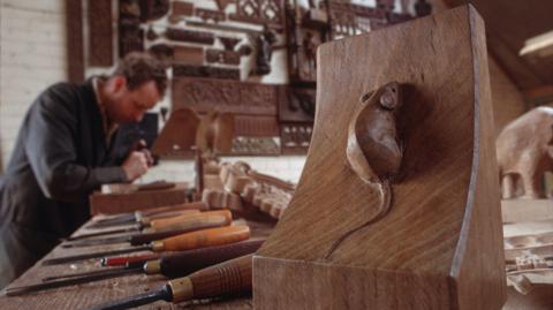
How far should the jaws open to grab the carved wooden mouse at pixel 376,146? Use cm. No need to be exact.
4
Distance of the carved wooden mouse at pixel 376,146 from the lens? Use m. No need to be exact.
0.43
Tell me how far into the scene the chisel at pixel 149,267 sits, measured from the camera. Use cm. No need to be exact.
57
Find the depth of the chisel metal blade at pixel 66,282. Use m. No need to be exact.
0.57
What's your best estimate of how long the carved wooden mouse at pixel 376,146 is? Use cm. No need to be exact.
13
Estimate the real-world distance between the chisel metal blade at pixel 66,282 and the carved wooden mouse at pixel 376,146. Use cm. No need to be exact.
33
